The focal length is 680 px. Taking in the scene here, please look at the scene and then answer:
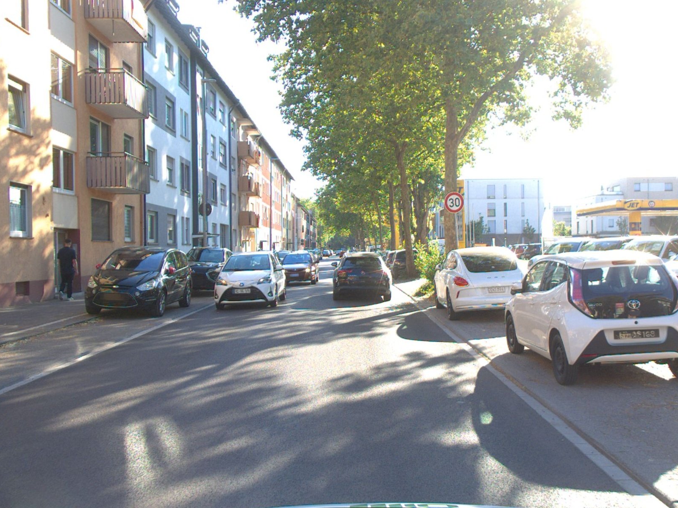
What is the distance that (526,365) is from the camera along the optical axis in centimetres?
927

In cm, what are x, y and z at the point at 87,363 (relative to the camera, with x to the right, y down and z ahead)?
(-391, 162, 1085)

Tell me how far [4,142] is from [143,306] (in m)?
6.04

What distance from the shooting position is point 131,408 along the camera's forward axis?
735cm

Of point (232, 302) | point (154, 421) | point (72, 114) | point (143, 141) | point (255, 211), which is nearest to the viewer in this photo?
point (154, 421)

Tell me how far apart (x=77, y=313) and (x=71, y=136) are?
24.4 feet

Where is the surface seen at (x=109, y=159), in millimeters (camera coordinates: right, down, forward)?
(-8783, -3461, 26647)

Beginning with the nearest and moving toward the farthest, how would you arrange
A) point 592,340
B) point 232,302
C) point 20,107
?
point 592,340 → point 232,302 → point 20,107

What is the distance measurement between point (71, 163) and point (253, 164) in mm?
37861

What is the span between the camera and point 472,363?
32.2 feet

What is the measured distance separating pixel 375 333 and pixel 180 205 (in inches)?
1018

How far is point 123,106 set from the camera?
954 inches

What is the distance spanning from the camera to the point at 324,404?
723cm

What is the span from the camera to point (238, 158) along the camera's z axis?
56.3 metres

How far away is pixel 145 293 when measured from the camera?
1668 cm

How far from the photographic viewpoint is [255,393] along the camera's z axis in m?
7.84

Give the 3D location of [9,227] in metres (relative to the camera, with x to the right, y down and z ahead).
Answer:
(-8.80, -0.66, 18.69)

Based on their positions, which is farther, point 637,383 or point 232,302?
point 232,302

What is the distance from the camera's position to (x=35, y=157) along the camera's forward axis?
20.3 metres

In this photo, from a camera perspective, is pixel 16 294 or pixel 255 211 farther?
pixel 255 211

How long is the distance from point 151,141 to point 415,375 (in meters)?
25.8

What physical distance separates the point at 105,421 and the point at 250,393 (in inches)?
62.3
